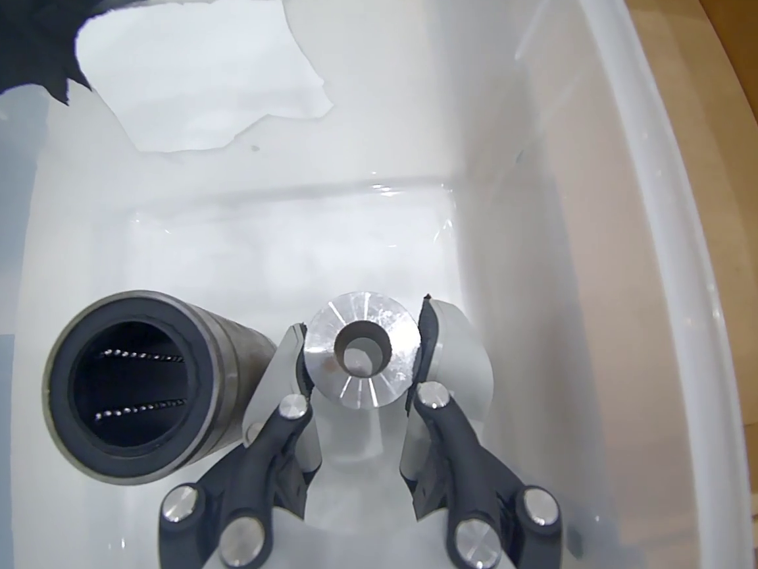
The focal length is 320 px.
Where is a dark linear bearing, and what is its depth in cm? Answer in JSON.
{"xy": [135, 393], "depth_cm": 10.2}
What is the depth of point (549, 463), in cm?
10.1
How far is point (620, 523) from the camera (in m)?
0.071
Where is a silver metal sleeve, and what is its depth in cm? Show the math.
Position in the image: (388, 320)
Edges: (348, 408), (372, 291)
Apparent span = √((372 − 348)² + (408 − 291)²) = 119 px
Real span ≈ 3.9 cm
Depth = focal length × real span / apparent span = 320 × 3.9 / 119 = 10.5 cm
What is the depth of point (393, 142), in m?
0.135
